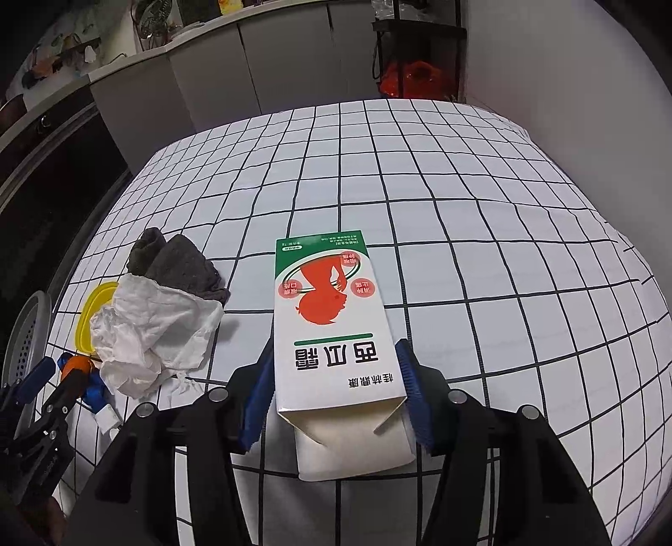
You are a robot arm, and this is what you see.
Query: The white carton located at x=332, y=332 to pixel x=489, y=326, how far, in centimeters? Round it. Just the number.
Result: 10
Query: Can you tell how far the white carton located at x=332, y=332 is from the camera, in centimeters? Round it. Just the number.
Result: 11
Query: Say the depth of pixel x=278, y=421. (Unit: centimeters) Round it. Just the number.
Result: 12
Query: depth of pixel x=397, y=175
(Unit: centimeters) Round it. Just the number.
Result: 22
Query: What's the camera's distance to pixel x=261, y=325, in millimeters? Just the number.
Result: 152
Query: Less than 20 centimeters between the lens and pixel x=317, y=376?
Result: yes
